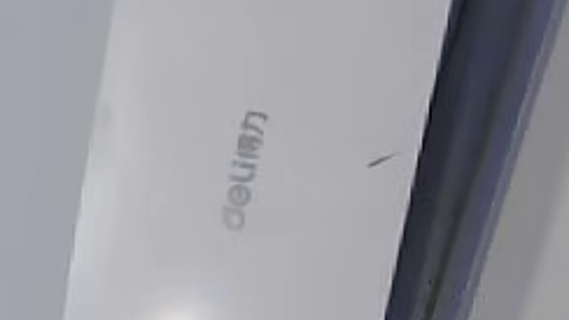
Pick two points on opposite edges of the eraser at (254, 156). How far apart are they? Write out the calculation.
True size ≈ 6.3 cm
Endpoints: (94, 126), (410, 187)
Size in pixels = √((410 − 94)² + (187 − 126)²) = 322 px
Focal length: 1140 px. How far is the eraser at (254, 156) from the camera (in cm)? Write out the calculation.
Distance = focal length × true size / size in pixels = 1140 × 6.3 / 322 = 22.3 cm
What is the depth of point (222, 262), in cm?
22.4
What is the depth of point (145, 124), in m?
0.226
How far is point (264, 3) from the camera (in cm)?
22.0
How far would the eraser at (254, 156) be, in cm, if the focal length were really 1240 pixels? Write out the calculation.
Distance = focal length × true size / size in pixels = 1240 × 6.3 / 322 = 24.3 cm
